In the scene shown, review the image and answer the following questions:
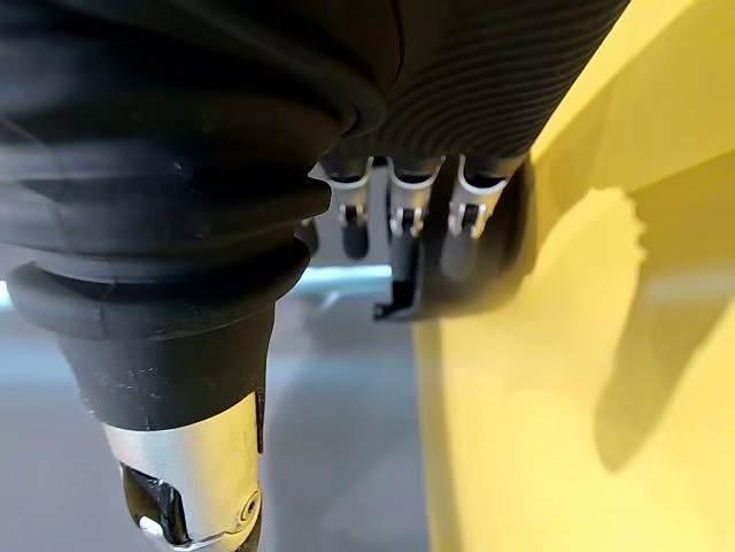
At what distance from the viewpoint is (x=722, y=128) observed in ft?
0.27

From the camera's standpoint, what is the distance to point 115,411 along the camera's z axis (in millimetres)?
67

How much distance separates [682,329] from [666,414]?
0.02 m

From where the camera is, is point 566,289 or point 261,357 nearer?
point 261,357

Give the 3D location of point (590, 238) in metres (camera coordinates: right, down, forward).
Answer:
(0.084, -0.019, 0.126)

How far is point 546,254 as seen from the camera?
0.498ft

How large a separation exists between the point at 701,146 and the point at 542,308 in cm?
7.9

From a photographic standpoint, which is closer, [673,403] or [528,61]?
[528,61]

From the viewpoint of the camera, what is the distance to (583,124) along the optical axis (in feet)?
0.43

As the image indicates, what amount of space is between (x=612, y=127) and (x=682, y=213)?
0.04m

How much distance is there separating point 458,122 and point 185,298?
0.220 feet

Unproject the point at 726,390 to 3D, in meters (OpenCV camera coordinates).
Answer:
(0.087, 0.024, 0.080)

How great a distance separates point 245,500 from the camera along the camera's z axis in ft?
0.31

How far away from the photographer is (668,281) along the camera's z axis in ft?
0.32

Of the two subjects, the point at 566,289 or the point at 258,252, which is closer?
the point at 258,252

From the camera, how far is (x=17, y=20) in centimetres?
3.3

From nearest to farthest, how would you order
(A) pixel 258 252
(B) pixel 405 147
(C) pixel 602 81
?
(A) pixel 258 252
(B) pixel 405 147
(C) pixel 602 81

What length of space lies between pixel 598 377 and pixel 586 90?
105 millimetres

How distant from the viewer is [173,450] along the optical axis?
0.07 metres

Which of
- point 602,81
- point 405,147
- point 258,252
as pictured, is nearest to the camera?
point 258,252

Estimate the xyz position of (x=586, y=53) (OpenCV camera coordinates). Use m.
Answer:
(0.041, -0.043, 0.063)

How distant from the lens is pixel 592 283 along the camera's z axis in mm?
125

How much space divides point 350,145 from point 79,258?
0.06m
